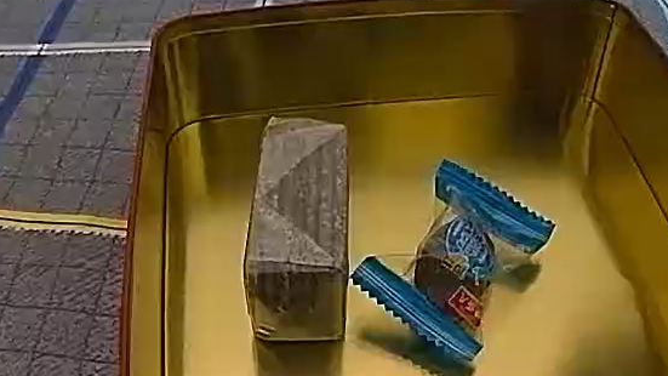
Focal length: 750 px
1. Looking at this picture, how long is the grey snack block at (297, 221)? Give it in centimeters. Format: JSON
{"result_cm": 6.7}
2. Quick one: is the grey snack block at (297, 221) under 1.1 centimeters wide? Format: JSON
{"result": false}
